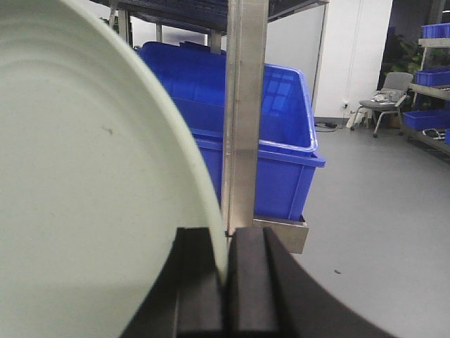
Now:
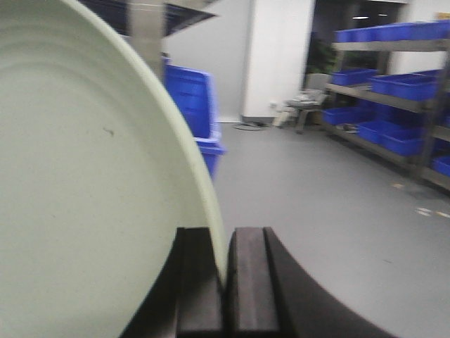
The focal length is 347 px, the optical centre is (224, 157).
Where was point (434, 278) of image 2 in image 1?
out of view
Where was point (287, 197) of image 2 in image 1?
[363, 208]
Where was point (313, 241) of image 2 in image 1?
[395, 261]
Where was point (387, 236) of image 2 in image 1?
out of view
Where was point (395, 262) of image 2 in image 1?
out of view
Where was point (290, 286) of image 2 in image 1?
on the gripper
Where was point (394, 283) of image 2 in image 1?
out of view
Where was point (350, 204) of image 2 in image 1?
[438, 221]
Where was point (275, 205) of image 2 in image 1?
[348, 216]
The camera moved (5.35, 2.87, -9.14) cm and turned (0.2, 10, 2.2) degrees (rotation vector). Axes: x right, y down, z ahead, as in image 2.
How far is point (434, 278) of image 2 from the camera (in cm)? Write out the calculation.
Same point in image 1: out of view, so can't triangulate
Depth by eye ≈ 170.0 cm
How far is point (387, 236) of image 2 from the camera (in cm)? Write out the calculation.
Same point in image 1: out of view, so can't triangulate
Depth by eye ≈ 203.6 cm
